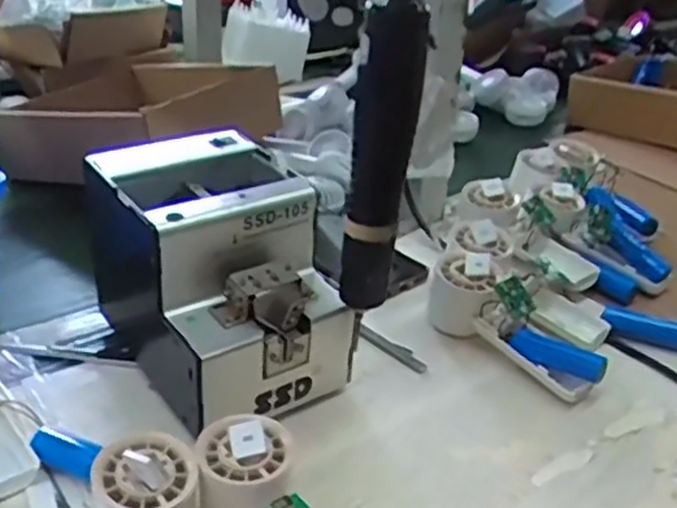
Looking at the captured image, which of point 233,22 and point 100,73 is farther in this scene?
point 233,22

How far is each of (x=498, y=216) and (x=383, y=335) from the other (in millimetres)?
196

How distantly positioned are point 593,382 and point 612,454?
5.9cm

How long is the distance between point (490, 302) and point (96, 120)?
1.433ft

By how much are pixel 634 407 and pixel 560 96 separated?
30.47 inches

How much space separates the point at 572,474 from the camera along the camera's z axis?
0.52 m

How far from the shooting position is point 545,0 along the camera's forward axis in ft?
4.78

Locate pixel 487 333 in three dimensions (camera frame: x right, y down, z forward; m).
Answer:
(0.120, 0.064, 0.617)

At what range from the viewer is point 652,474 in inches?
20.32

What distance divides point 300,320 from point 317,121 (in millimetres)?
550

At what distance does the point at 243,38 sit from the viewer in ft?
3.96

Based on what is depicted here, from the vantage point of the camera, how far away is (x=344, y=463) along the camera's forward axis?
0.50 m

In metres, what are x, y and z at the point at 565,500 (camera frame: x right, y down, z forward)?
(0.147, 0.160, 0.495)

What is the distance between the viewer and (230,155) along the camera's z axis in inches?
23.24

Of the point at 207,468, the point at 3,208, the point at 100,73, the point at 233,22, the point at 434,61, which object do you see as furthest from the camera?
the point at 233,22

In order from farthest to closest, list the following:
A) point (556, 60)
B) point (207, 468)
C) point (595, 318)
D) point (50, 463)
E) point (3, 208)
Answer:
point (556, 60), point (3, 208), point (595, 318), point (50, 463), point (207, 468)

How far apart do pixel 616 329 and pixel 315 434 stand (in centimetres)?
28.3

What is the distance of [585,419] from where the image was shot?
564 millimetres

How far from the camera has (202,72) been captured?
39.99 inches

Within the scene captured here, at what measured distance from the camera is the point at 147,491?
0.42 metres

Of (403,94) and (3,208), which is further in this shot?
(3,208)

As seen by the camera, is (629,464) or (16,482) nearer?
(16,482)

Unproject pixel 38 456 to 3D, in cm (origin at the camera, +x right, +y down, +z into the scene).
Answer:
(-19.1, 12.9, 48.6)
